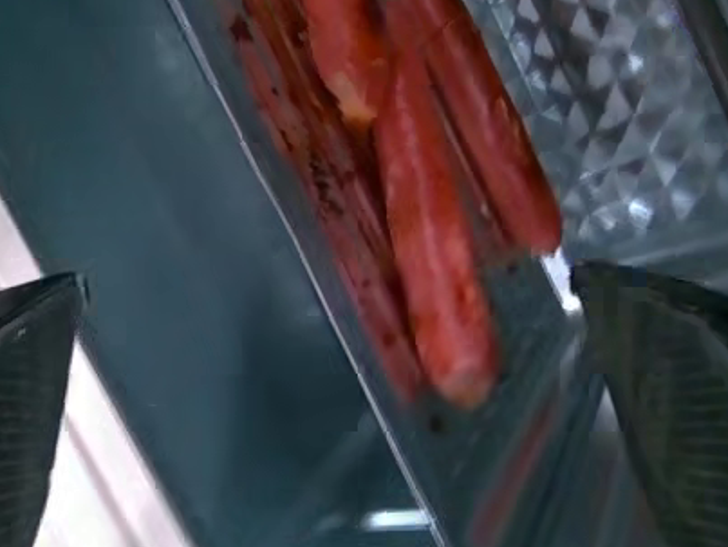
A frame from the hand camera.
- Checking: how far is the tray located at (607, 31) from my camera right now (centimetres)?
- Roughly 26 centimetres
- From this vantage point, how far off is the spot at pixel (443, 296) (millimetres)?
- Roughly 179 millimetres
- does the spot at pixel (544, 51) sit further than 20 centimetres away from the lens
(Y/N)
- Y
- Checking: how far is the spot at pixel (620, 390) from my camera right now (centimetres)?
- Roughly 10 centimetres
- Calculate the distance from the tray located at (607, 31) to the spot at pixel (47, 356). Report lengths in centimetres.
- Roughly 24 centimetres
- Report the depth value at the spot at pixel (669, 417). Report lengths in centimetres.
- Roughly 8 centimetres
